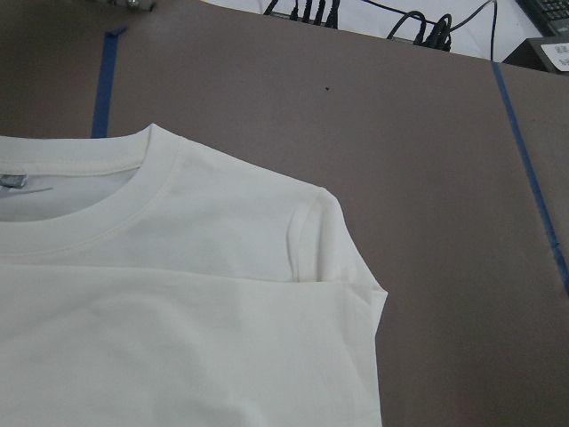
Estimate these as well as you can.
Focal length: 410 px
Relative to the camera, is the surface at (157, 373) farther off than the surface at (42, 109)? no
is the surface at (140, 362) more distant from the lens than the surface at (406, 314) no
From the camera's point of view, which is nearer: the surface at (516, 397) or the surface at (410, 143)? the surface at (516, 397)
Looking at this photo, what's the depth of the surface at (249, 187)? 31.8 cm
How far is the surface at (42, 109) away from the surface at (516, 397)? 40.9 cm
